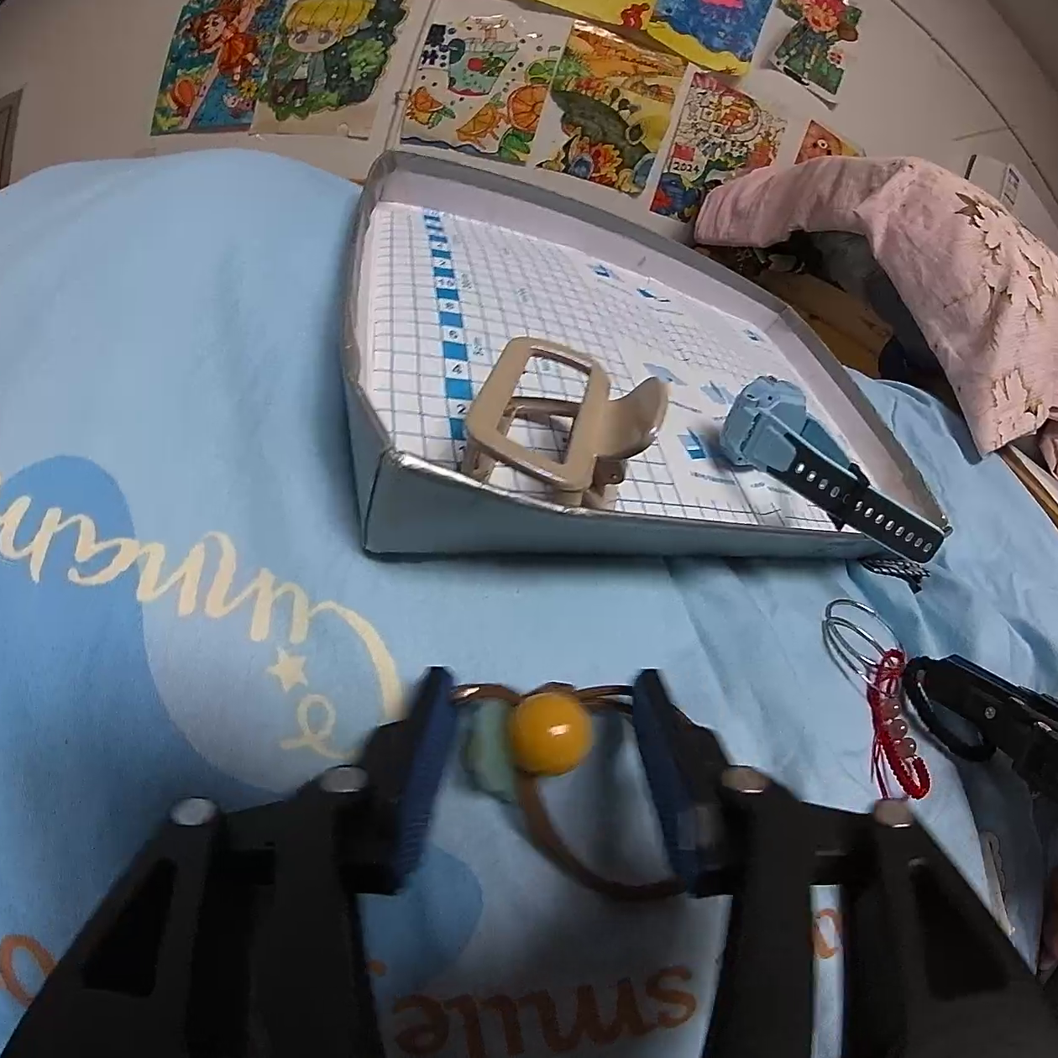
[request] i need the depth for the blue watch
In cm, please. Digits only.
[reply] 18.9
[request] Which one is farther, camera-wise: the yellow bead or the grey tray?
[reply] grey tray
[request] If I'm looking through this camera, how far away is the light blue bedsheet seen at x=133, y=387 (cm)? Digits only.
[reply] 10.6
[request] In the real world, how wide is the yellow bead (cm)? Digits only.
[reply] 1.8
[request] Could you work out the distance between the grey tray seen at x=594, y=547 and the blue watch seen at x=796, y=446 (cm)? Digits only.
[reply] 10.4
